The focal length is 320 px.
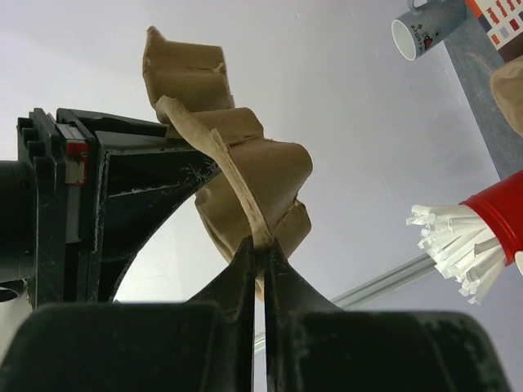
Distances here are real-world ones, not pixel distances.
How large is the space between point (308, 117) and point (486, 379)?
26.20 inches

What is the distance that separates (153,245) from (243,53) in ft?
1.551

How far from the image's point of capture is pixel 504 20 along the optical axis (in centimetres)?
40.3

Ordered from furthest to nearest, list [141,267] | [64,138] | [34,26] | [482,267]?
[141,267], [34,26], [482,267], [64,138]

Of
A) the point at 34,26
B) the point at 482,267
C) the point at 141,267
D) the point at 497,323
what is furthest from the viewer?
the point at 141,267

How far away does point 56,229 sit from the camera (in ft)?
0.442

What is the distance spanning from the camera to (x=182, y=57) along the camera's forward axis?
0.209 m

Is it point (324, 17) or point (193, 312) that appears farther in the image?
point (324, 17)

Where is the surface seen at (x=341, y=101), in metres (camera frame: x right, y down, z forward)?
(0.153, -0.195, 0.651)

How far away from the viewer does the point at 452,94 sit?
63.1 centimetres

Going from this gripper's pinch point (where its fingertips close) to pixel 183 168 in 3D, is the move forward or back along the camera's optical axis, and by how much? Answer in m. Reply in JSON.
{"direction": "forward", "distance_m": 0.029}

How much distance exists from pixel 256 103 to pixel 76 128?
1.760 feet

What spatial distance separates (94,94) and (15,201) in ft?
2.028

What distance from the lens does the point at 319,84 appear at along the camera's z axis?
2.101 ft

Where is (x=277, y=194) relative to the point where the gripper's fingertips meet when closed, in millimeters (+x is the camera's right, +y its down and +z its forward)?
(8, -20, 9)

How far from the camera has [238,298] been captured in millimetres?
74

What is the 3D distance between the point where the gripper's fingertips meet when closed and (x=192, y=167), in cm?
6.3

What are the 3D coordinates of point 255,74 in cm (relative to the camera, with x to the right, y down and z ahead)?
(-2.0, -24.5, 63.9)

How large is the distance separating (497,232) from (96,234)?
1.509 ft

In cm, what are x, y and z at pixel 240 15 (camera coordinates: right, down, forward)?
(-4.8, -34.4, 60.1)

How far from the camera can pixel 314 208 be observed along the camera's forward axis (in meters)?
0.740

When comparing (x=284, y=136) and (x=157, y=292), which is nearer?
(x=284, y=136)

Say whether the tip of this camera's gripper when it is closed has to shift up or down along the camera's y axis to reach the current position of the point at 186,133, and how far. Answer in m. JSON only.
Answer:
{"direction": "up", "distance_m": 0.051}

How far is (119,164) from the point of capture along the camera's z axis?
0.151 m

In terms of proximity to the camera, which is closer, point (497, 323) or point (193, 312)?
point (193, 312)

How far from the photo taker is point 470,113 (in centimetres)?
63.3

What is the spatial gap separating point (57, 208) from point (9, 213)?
21 mm
